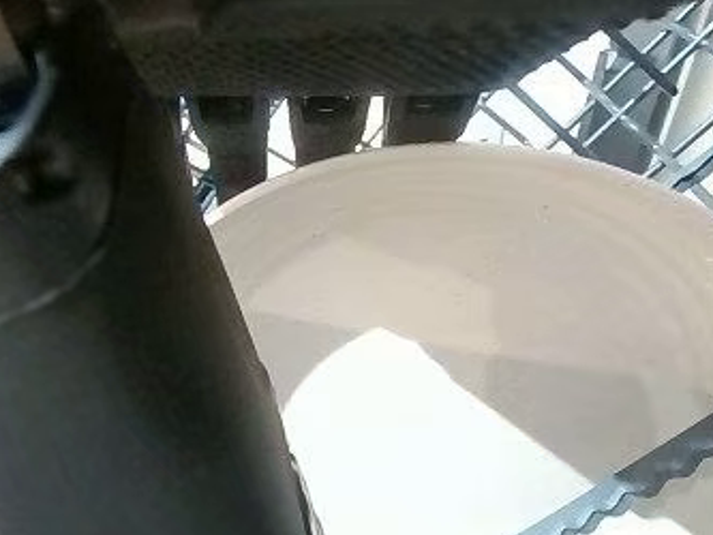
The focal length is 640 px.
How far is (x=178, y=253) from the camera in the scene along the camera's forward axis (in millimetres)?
61

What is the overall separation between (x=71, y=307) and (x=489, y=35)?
0.04m

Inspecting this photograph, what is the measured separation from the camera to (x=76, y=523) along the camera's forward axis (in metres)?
0.07

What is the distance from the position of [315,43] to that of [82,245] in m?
0.03

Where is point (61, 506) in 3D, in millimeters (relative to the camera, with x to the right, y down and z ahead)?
(-32, 26, 65)

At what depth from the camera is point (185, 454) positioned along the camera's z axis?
0.07 m

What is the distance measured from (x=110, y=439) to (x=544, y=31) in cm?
5.3

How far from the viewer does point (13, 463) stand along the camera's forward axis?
0.198 feet

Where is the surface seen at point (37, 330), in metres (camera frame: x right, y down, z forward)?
(-0.028, 0.005, 0.053)

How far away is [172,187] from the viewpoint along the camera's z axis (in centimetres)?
6.0

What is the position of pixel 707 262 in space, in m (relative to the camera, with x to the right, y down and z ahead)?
(0.097, 0.000, 0.200)

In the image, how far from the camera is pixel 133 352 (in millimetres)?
58

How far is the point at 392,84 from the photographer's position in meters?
0.07

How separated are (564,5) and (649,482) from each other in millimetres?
128

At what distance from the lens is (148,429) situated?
2.43 inches

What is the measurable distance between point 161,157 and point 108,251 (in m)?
0.01

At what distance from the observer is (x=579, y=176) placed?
0.635ft
